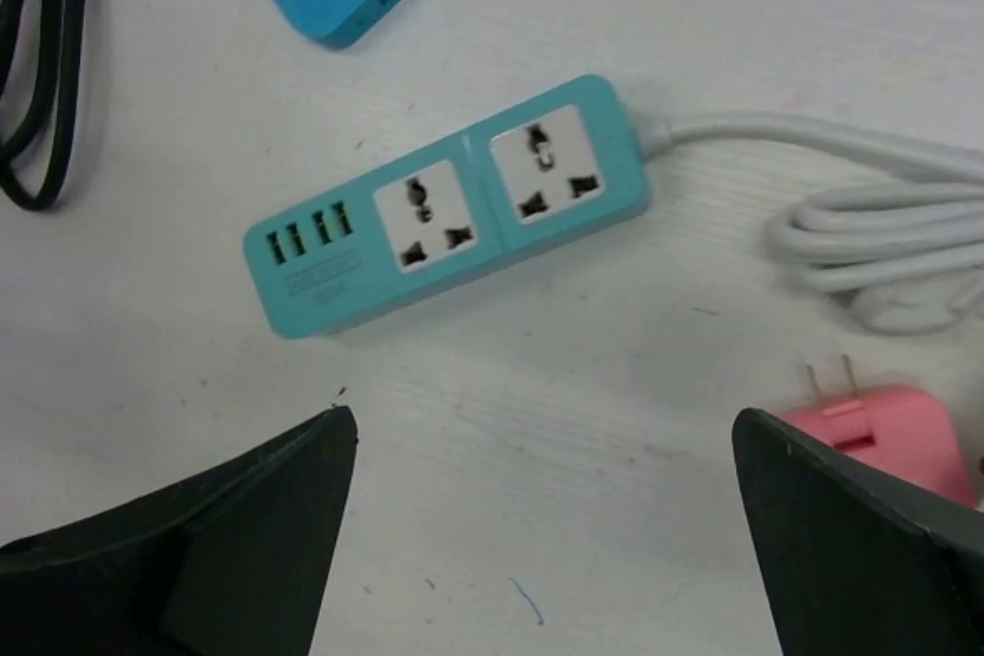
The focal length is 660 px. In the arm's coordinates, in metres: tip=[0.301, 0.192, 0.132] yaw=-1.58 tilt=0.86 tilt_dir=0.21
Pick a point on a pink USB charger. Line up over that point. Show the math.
Pink USB charger: at (897, 429)
Where the gripper would land: (616, 379)
Gap right in the picture ≈ 0.101 m
Gap up in the picture ≈ -0.014 m
Picture right, in the arm's axes = (cos(yaw), sin(yaw)) = (cos(-1.58), sin(-1.58)) = (-0.009, -1.000)
Picture up, in the arm's axes = (-sin(yaw), cos(yaw)) = (1.000, -0.009)
Move = gap right × picture right + gap up × picture up = 0.101 × (-0.009, -1.000) + (-0.014) × (1.000, -0.009) = (-0.015, -0.101) m
Target = tip + move = (0.301, 0.192) + (-0.015, -0.101) = (0.286, 0.091) m
Length of the move = √((-0.015)² + (-0.101)²) = 0.102 m
Lined up before moving (within 0.02 m)? 0.102 ≥ 0.02, so no
